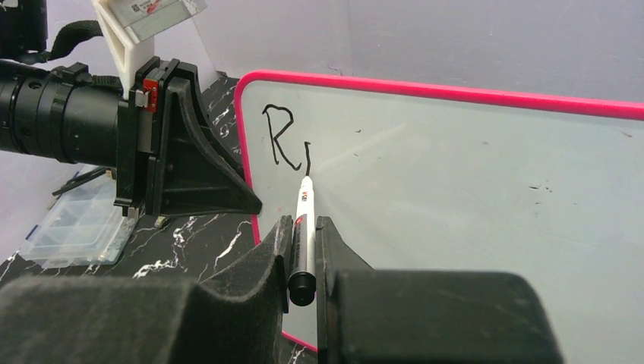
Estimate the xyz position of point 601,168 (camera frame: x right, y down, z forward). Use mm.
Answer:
(138, -8, 161)

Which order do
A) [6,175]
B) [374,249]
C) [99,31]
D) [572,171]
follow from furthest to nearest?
1. [6,175]
2. [374,249]
3. [99,31]
4. [572,171]

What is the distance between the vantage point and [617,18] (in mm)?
439

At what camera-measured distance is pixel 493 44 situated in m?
0.530

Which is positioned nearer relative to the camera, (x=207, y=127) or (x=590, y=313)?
(x=590, y=313)

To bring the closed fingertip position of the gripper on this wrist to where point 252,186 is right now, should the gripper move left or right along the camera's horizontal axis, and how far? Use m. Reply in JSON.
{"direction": "left", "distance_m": 0.049}

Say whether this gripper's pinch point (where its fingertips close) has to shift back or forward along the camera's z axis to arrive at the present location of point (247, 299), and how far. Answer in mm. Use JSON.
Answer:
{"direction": "back", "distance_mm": 106}

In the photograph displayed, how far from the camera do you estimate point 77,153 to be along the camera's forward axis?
209 millimetres

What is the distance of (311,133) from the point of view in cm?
22.2

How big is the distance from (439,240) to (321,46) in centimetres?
57.5

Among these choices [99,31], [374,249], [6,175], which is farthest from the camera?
[6,175]

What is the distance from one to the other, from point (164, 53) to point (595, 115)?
31.70 inches

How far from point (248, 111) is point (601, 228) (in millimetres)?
224

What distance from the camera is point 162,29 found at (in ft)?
0.583

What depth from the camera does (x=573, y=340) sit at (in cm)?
20.9

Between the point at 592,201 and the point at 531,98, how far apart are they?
0.064 meters

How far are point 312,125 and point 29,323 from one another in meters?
0.197

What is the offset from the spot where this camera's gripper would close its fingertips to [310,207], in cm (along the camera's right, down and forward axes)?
(0.2, -0.6, 2.4)

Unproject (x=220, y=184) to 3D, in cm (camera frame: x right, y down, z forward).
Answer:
(-7.8, -0.1, 25.1)

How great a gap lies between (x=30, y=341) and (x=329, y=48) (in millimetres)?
716

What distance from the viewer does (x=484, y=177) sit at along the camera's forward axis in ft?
0.614

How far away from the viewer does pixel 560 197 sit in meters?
0.175

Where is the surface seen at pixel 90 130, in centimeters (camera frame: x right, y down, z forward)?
(-14.4, -3.4, 20.2)

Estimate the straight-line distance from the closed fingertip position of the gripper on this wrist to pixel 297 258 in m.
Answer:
0.039

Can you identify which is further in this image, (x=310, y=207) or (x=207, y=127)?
(x=207, y=127)

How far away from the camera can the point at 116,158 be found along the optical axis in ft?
0.667
